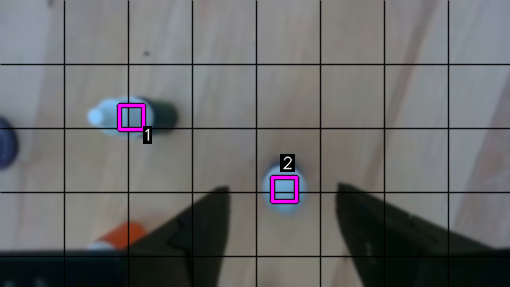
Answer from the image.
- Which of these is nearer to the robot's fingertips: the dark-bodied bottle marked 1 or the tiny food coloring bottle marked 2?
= tiny food coloring bottle
